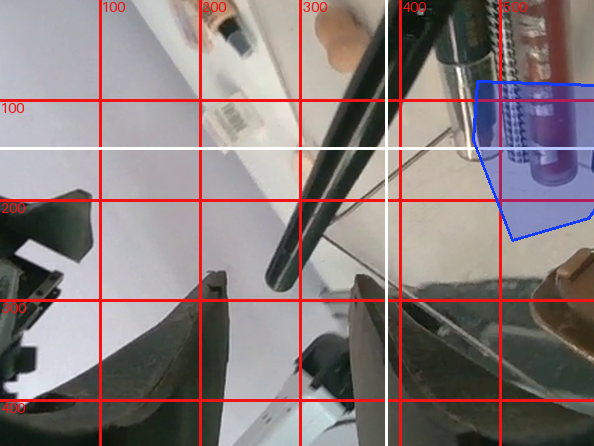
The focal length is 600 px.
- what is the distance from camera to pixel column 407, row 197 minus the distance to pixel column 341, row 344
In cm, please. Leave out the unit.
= -10.3
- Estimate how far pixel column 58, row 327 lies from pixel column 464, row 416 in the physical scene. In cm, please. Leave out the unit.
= 93.9
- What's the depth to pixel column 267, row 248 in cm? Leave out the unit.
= 102.1
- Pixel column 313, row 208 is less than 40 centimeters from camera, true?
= yes
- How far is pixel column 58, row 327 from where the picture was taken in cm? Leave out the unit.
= 91.3
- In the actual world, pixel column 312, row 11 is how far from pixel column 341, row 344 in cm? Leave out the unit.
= 36.3
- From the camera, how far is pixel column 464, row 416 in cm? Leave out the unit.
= 6.7
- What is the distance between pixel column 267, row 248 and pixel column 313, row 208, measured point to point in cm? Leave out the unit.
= 84.7
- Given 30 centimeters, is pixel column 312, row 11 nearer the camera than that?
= no
